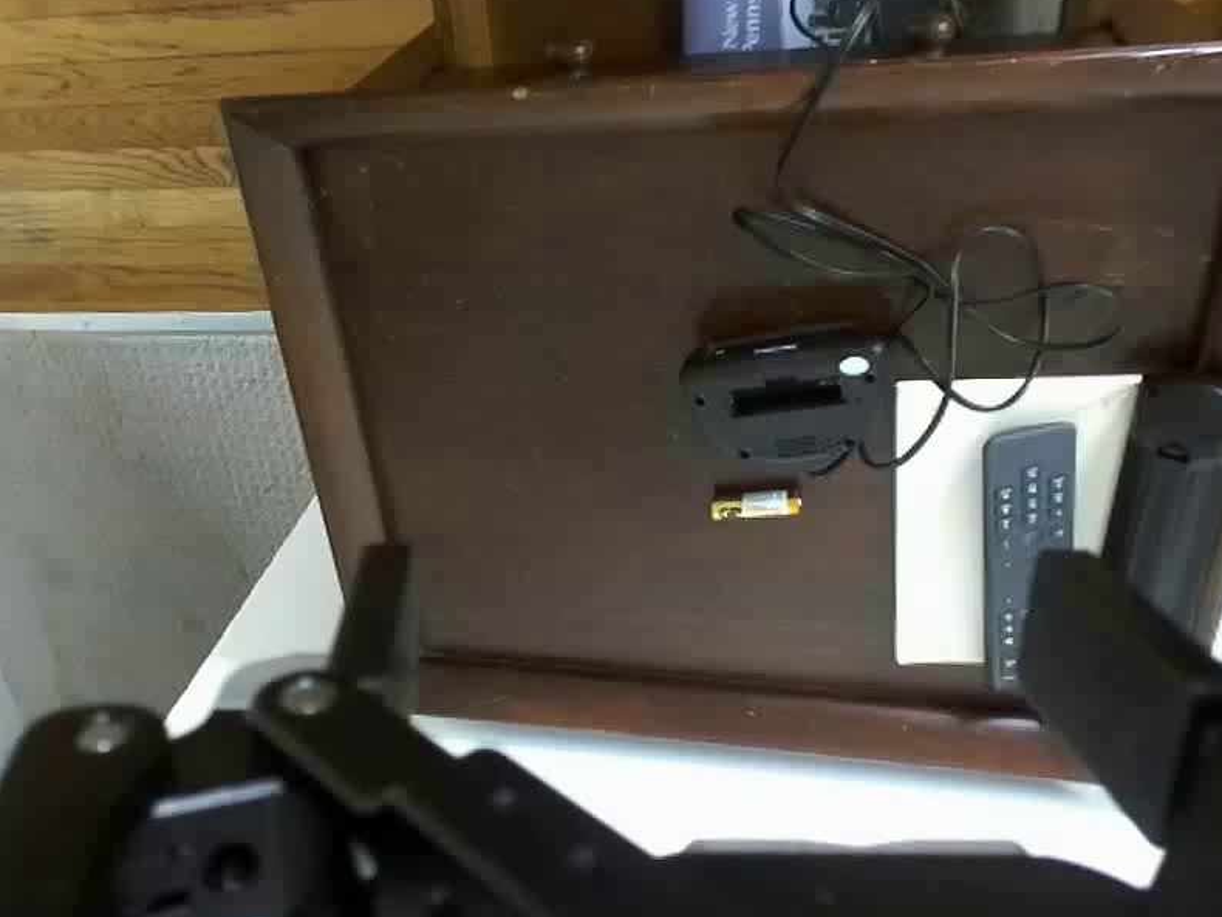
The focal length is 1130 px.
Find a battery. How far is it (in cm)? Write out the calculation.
Location: (764, 503)
Edge pixels: (710, 507), (801, 502)
Apparent size = √((801 − 710)² + (507 − 502)²) = 91 px
Real size ≈ 5.1 cm
Distance = focal length × real size / apparent size = 1130 × 5.1 / 91 = 63.3 cm
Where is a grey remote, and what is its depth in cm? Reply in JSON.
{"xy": [1032, 452], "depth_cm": 56.0}
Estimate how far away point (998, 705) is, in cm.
68.7
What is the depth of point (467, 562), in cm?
73.8
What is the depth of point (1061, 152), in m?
0.513
